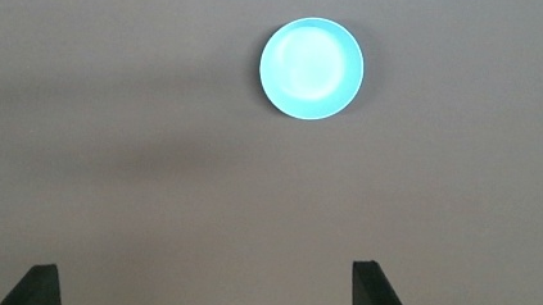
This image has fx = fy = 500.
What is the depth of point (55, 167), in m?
0.66
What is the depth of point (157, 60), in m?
0.62
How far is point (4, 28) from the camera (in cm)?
62.3
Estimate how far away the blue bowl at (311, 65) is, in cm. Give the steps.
Actual span ≈ 12.1 cm
Edges: (259, 69), (362, 69)
Span in pixels = 362 − 259 = 103 px
Distance from the camera = focal length × actual span ÷ span in pixels = 500 × 12.1 ÷ 103 = 58.7 cm
